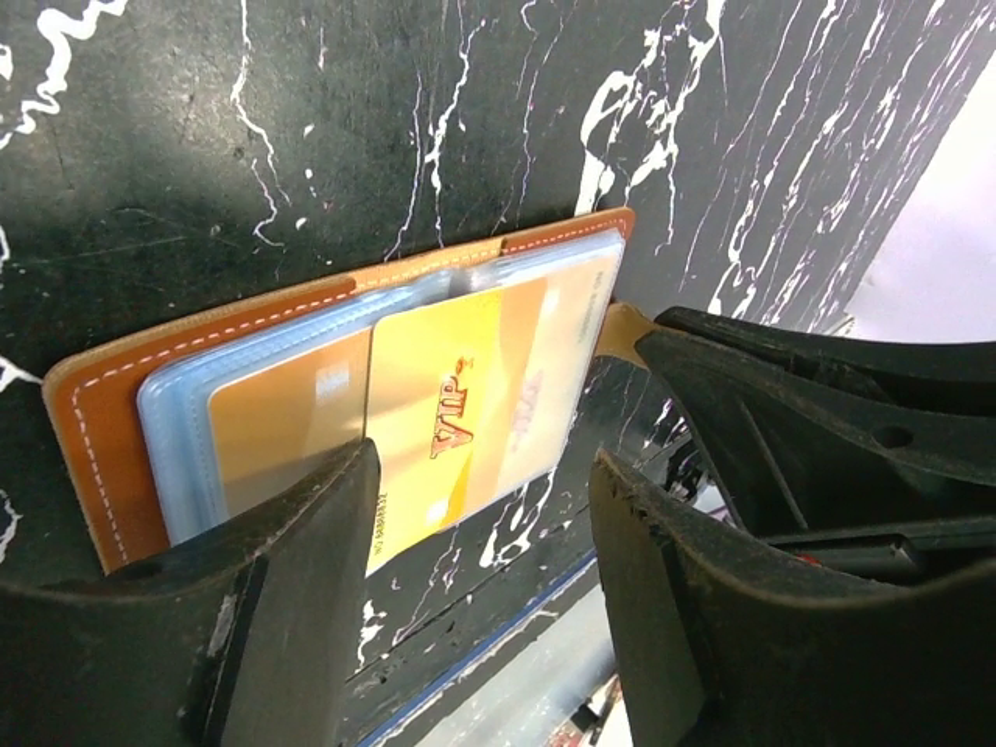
**Question:** Relative to the hand, does the card holder near (91, 389) fall on the left or right?
**Answer:** left

**Question:** sideways offset the tan credit card near (277, 419) vs gripper
**Answer:** 1.5 in to the left

**Question:** Determine if the end effector, advanced 2 in along its pointing direction, would still be short of the wallet near (469, 288).
**Answer:** no

**Question:** Is the gripper's aim off the wallet near (469, 288) by no more than 2 in?
**Answer:** yes

